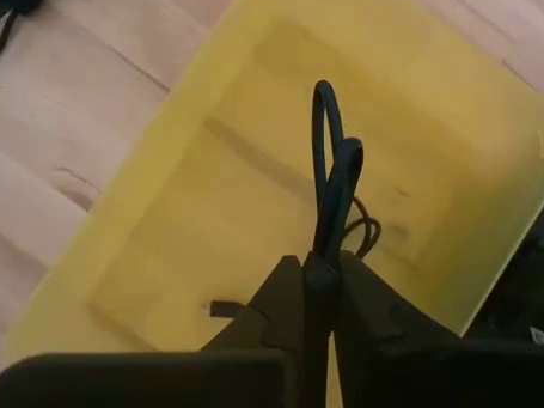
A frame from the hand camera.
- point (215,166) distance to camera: 25.2 cm
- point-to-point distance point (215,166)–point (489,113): 19.1 cm
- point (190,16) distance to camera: 25.1 cm
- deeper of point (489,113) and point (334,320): point (489,113)
